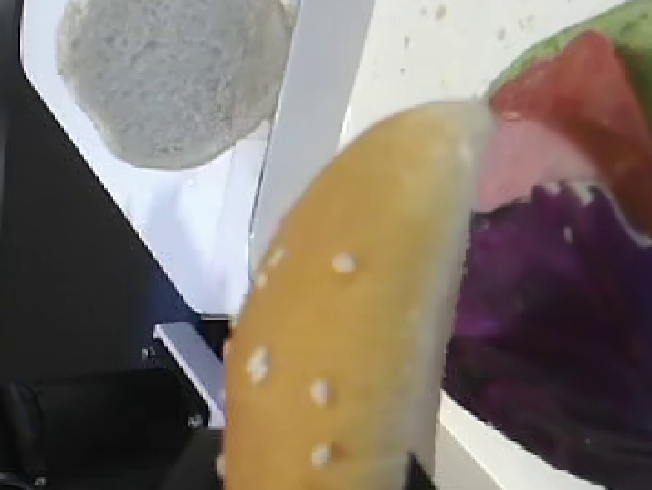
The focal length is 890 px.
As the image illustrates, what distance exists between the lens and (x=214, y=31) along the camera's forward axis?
32.6cm

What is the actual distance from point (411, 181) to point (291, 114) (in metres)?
0.228

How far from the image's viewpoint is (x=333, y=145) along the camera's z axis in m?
0.326

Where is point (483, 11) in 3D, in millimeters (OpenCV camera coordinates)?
(45, -67, 260)

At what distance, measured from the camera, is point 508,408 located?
0.200 m

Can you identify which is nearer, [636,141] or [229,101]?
[636,141]

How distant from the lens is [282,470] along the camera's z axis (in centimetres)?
8.5

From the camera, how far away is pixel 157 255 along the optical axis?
49.1 centimetres

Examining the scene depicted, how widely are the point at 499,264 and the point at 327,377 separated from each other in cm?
10.7

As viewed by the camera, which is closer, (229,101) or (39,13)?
(229,101)

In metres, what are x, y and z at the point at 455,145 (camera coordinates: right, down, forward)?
(0.014, -0.011, 0.100)

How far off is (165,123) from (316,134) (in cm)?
5.9

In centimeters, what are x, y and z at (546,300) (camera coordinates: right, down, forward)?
(4.2, 1.1, 17.2)

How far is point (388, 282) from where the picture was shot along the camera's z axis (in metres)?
0.088

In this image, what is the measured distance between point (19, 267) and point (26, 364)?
3.60 inches

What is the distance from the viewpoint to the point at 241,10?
326 millimetres

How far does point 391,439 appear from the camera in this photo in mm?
86

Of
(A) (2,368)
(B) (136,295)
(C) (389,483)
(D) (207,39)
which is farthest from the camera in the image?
(A) (2,368)

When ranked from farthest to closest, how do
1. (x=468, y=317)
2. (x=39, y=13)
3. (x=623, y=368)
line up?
(x=39, y=13)
(x=468, y=317)
(x=623, y=368)

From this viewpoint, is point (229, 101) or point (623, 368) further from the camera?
point (229, 101)

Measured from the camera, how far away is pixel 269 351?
8.8 centimetres
